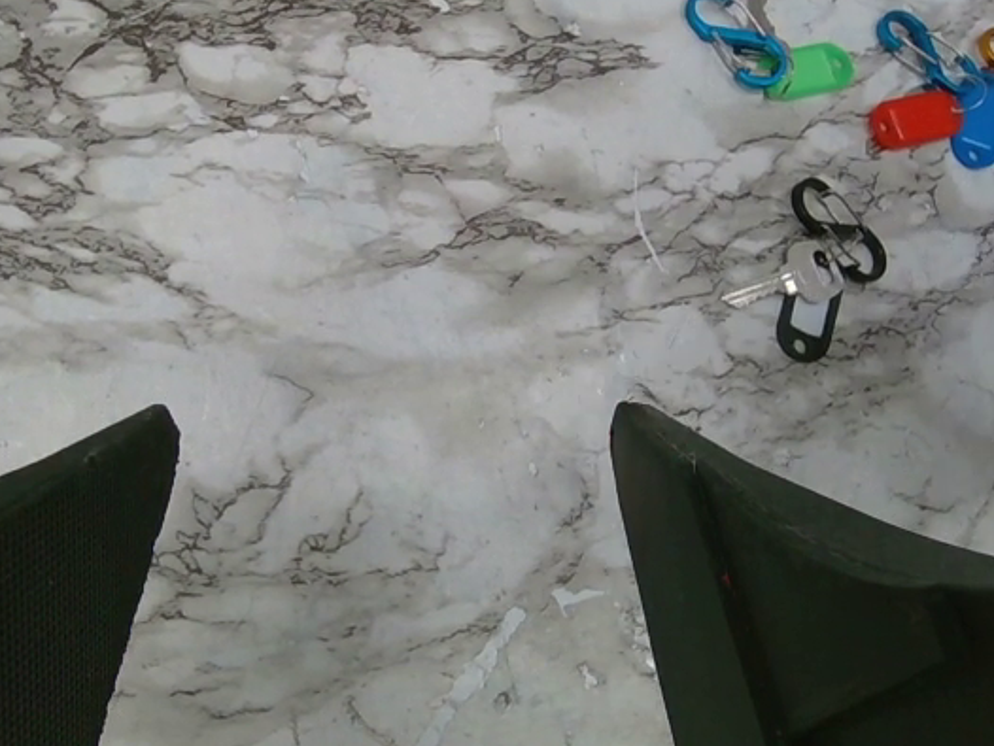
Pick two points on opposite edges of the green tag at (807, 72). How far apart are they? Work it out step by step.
Real size ≈ 2.3 cm
Edge pixels: (802, 46), (813, 96)
Size in pixels = √((813 - 802)² + (96 - 46)²) = 51 px
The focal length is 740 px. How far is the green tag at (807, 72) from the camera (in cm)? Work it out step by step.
Depth = focal length × real size / size in pixels = 740 × 2.3 / 51 = 33.4 cm
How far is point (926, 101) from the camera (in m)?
0.322
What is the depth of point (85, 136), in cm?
24.4
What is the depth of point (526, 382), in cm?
26.0
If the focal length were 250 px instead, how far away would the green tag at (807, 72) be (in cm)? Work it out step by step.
Depth = focal length × real size / size in pixels = 250 × 2.3 / 51 = 11.3 cm
